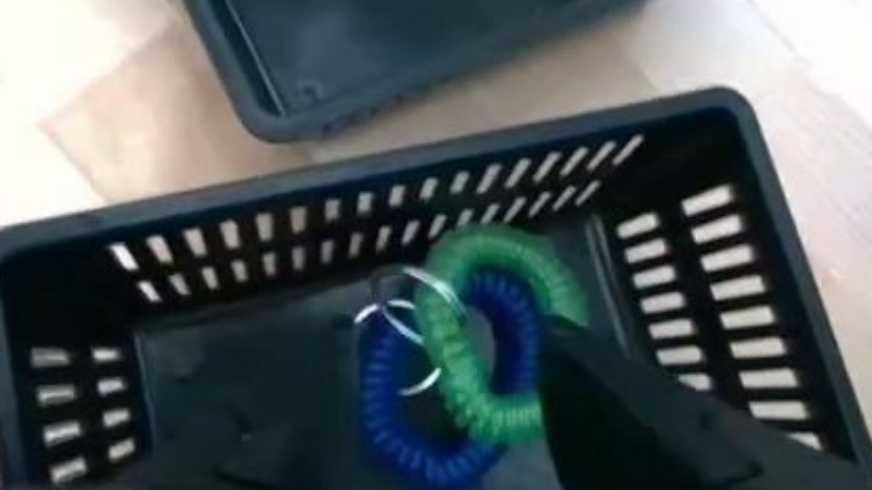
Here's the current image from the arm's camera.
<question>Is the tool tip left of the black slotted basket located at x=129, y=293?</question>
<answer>No</answer>
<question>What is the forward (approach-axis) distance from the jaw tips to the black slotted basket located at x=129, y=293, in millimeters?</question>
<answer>37 mm</answer>
